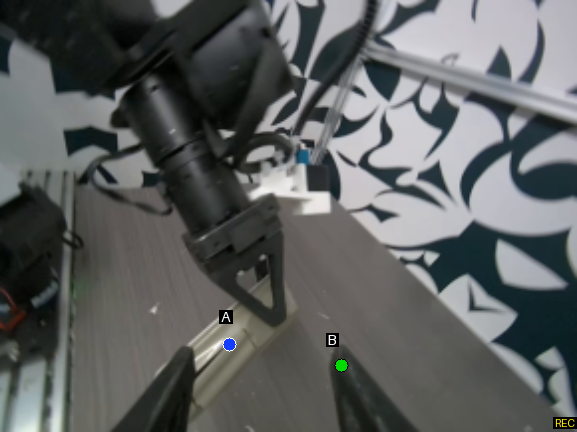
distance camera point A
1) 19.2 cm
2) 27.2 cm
1)
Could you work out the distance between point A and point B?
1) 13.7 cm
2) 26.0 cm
1)
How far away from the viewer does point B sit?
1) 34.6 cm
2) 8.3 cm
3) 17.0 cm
2)
